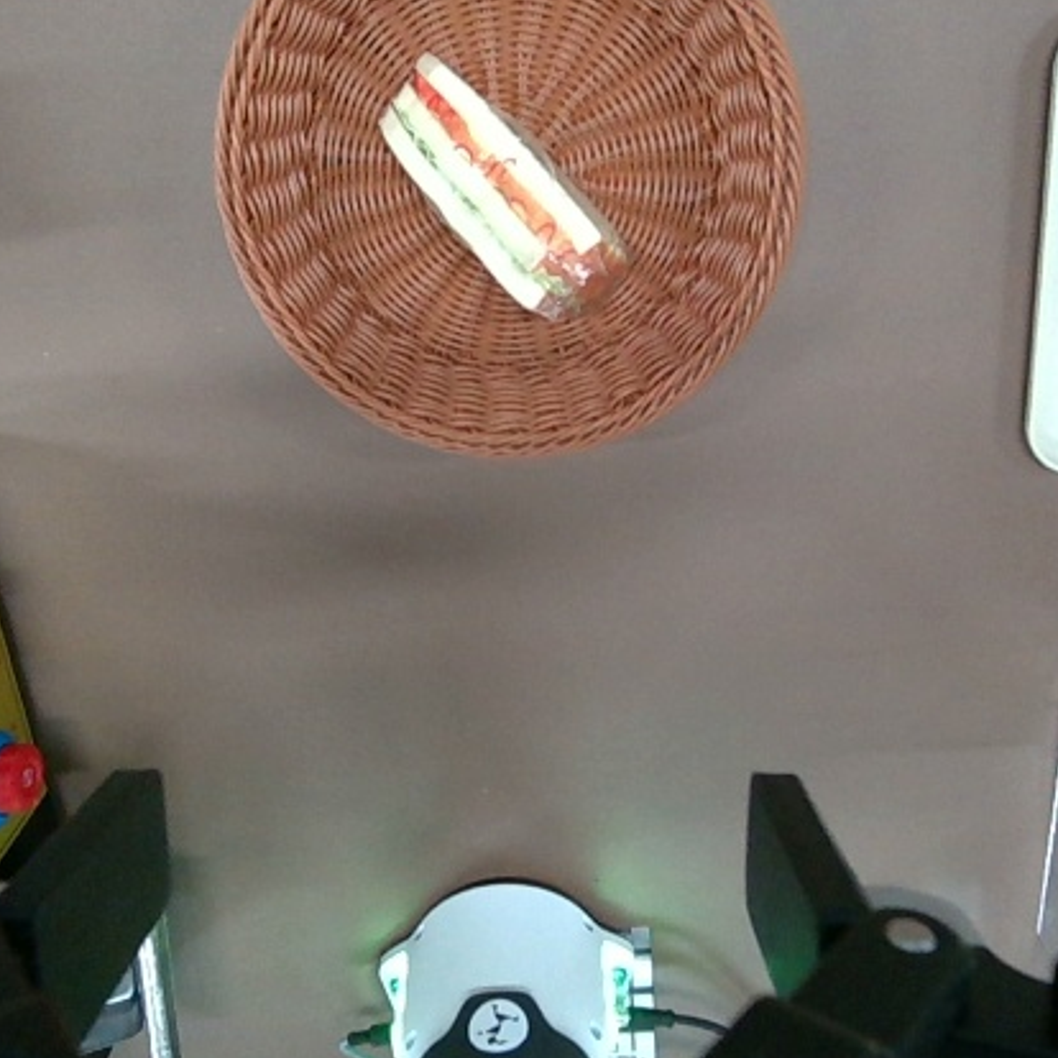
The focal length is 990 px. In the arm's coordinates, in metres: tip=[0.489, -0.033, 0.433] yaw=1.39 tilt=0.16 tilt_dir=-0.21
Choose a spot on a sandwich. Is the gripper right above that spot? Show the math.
Sandwich: at (499, 190)
Where the gripper would land: (515, 327)
Gap right in the image ~ -0.004 m
Gap up in the image ~ 0.080 m
Image right, in the arm's axes = (cos(yaw), sin(yaw)) = (cos(1.39), sin(1.39)) = (0.180, 0.984)
Image up, in the arm's axes = (-sin(yaw), cos(yaw)) = (-0.984, 0.180)
Move = gap right * image right + gap up * image up = -0.004 * (0.180, 0.984) + 0.080 * (-0.984, 0.180) = (-0.079, 0.010) m
Goal = tip + move = (0.489, -0.033) + (-0.079, 0.010) = (0.410, -0.023) m
Distance to move = sqrt((-0.079)**2 + 0.010**2) = 0.080 m
Lined up (within 0.02 m)? 0.080 >= 0.02, so no
